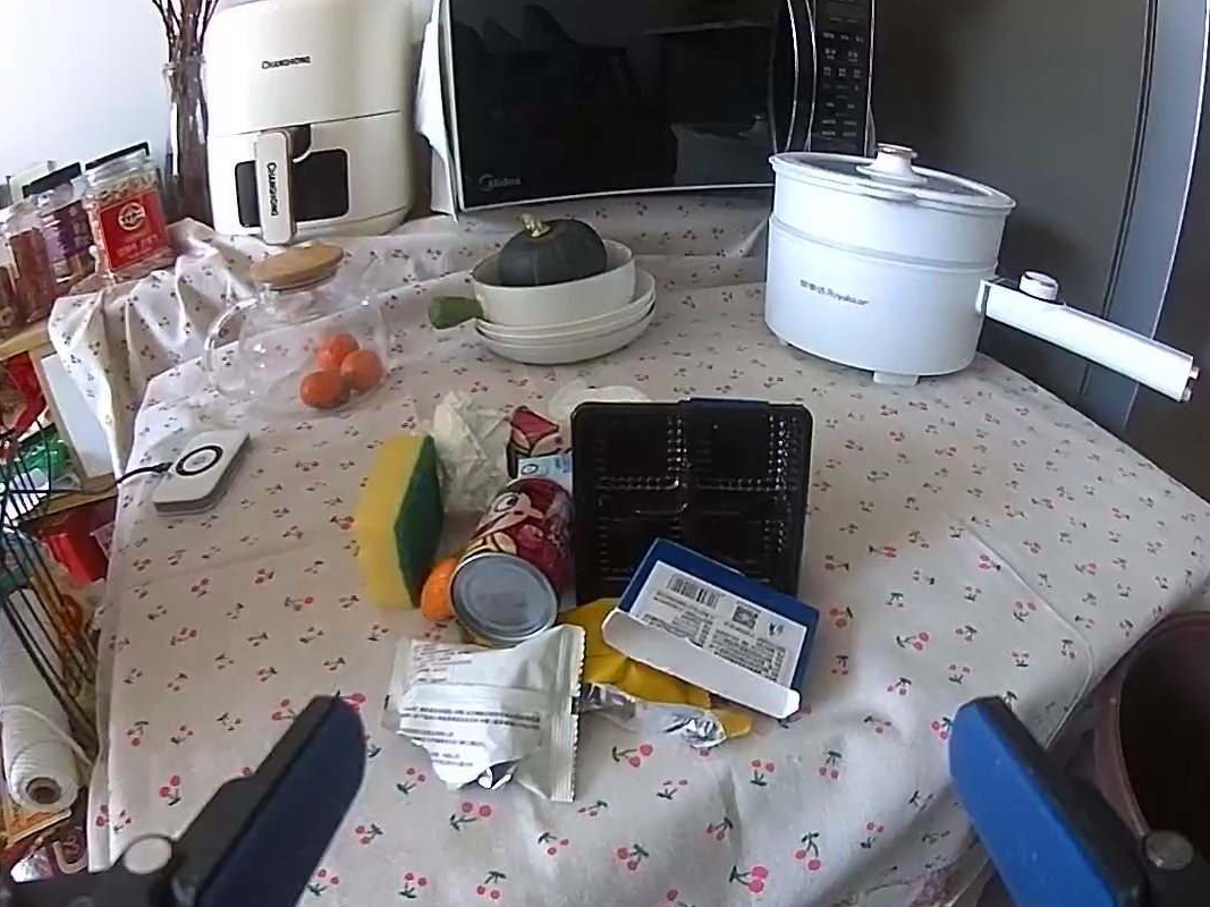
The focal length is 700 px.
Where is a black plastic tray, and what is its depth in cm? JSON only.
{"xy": [692, 489], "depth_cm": 34.7}
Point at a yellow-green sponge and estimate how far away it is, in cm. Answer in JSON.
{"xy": [399, 517], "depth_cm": 33.9}
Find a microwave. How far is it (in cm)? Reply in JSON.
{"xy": [652, 86], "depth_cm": 59.2}
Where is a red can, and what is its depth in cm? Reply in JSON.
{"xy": [516, 562], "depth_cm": 30.2}
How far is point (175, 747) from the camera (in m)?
0.27
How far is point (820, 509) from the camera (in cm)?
43.1
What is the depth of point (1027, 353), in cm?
73.7
